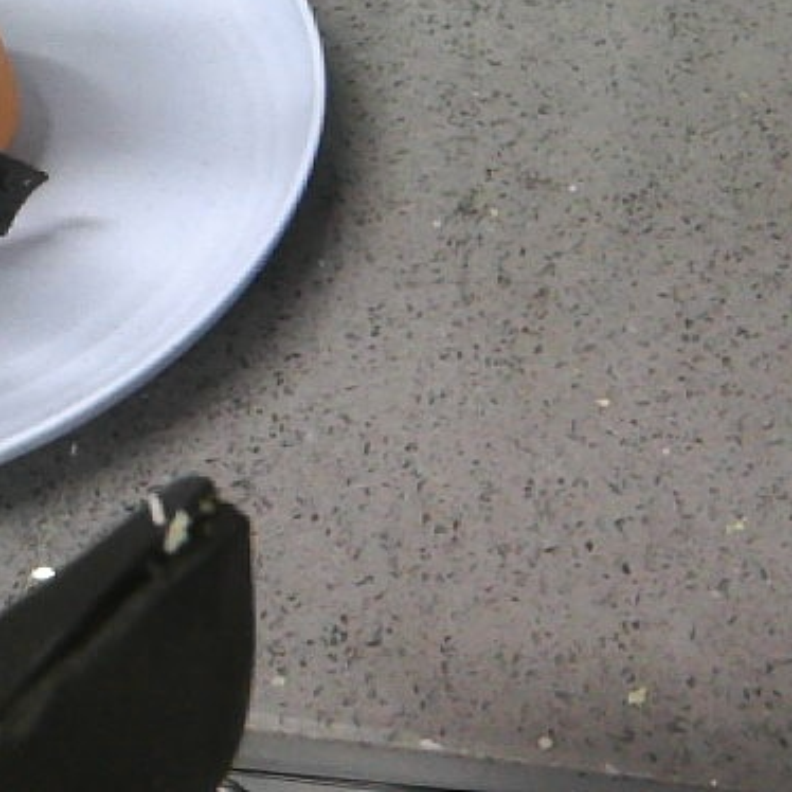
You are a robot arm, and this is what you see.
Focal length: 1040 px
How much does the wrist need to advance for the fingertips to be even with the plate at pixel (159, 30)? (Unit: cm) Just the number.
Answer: 23.7
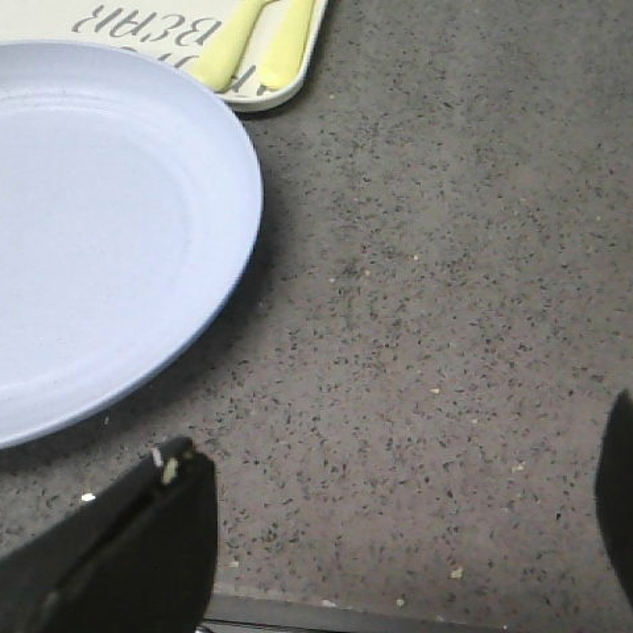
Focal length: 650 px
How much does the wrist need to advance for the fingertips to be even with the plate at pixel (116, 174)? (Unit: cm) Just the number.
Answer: 23.0
